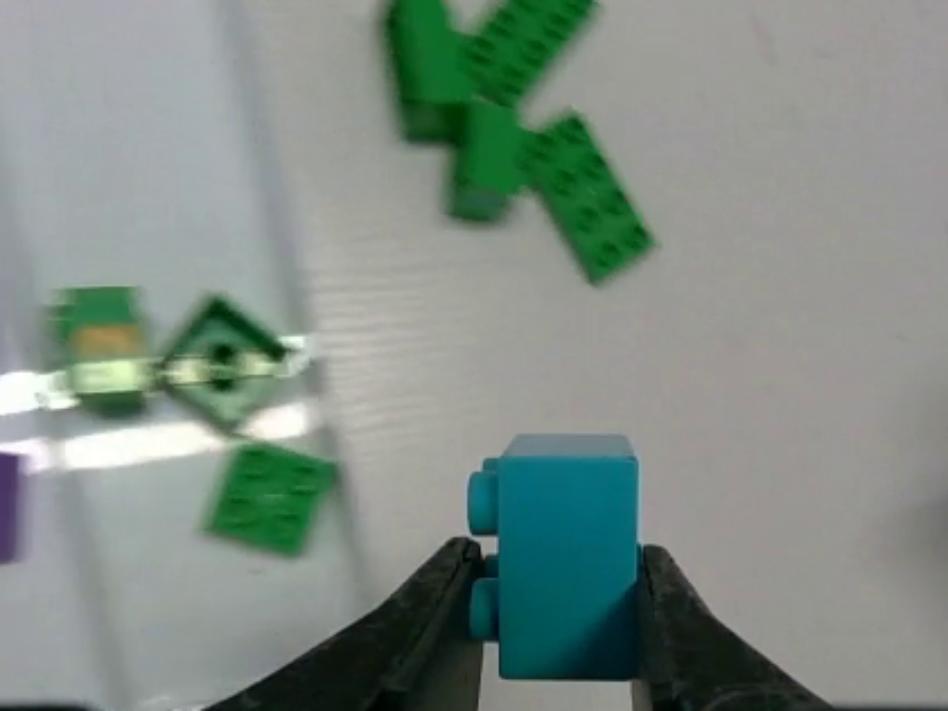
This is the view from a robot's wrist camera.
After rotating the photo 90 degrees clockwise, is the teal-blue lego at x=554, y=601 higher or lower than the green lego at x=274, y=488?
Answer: Lower.
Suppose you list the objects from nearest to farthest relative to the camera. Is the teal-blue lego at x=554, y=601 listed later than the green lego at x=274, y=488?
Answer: No.
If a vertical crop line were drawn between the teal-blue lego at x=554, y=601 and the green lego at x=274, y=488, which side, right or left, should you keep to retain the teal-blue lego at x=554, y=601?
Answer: Right.
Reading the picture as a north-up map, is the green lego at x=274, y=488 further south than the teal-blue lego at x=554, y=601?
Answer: No.
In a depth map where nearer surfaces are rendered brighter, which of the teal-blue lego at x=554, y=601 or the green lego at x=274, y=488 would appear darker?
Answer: The green lego.
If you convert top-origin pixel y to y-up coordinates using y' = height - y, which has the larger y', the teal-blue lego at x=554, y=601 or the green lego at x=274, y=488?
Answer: The green lego.
